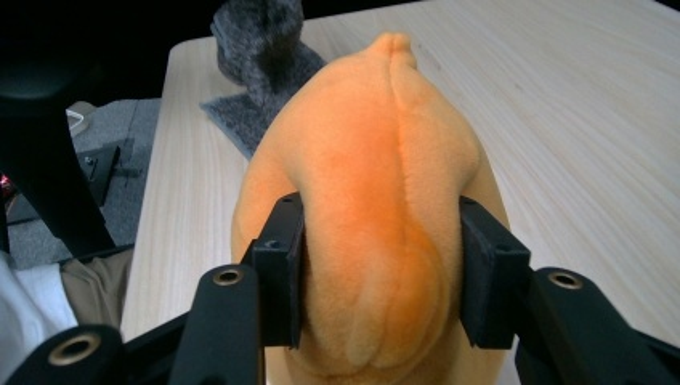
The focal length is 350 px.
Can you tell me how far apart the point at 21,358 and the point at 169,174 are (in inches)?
6.37

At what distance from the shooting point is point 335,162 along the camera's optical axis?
8.0 cm

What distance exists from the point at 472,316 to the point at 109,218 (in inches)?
51.93

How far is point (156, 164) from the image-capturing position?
0.965 feet

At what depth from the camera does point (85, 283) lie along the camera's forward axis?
1.004ft

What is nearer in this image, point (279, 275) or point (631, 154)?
point (279, 275)

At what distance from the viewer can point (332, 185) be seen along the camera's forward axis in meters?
0.08

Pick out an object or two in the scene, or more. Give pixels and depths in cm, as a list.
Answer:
- cloth [260,39]: 28.6 cm
- plush [377,161]: 8.0 cm

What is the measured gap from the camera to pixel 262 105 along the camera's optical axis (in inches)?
11.71

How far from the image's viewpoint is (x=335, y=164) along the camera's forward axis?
3.15 inches

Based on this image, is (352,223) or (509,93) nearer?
(352,223)

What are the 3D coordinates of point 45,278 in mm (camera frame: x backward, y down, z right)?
(-302, 75, -257)

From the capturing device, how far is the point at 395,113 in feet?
0.28

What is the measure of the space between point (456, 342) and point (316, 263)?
40mm

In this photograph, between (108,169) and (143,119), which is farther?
(143,119)

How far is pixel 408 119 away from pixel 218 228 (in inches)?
7.65

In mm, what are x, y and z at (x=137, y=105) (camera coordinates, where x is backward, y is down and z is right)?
(-1552, -391, -908)

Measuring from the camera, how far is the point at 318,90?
0.10 metres
